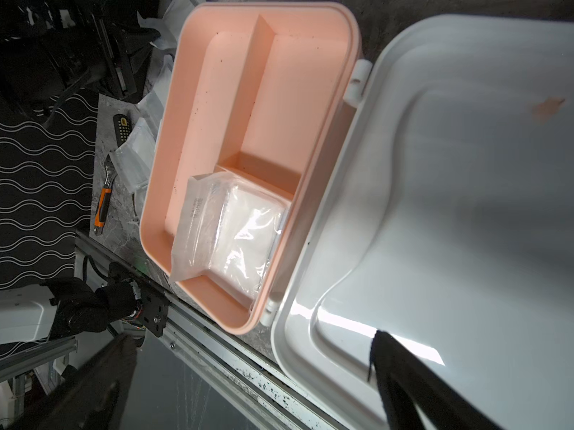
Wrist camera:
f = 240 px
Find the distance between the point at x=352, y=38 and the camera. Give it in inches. roughly 5.7 inches
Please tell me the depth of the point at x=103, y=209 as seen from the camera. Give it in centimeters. roughly 49.5 centimeters
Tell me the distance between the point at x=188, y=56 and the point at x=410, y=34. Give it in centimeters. roughly 18.9 centimeters
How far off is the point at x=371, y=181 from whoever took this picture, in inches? roughly 6.4 inches
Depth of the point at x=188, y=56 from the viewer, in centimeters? roughly 22.1 centimeters
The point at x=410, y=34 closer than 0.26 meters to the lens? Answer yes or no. yes
